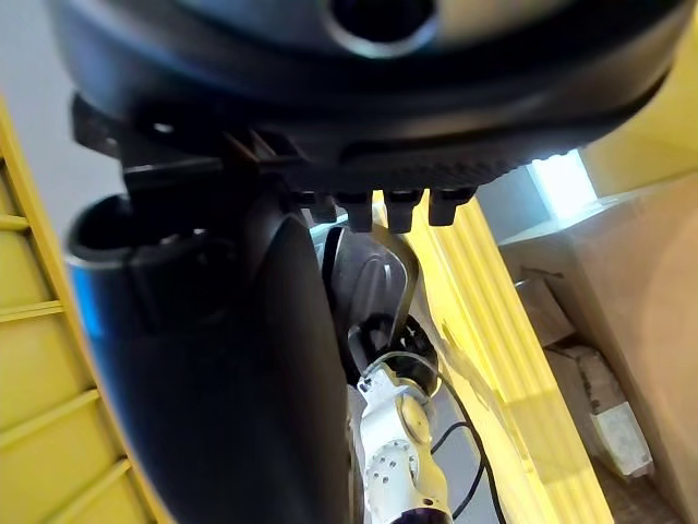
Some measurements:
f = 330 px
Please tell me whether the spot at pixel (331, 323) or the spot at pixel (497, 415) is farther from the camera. The spot at pixel (497, 415).
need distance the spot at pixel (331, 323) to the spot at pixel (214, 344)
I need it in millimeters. About 38 millimeters.
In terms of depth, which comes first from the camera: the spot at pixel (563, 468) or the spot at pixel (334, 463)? The spot at pixel (334, 463).
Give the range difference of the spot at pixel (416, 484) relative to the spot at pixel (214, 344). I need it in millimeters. About 226 millimeters.
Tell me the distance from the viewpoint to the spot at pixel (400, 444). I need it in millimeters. About 306 millimeters.
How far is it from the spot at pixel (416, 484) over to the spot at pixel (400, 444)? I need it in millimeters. About 36 millimeters.
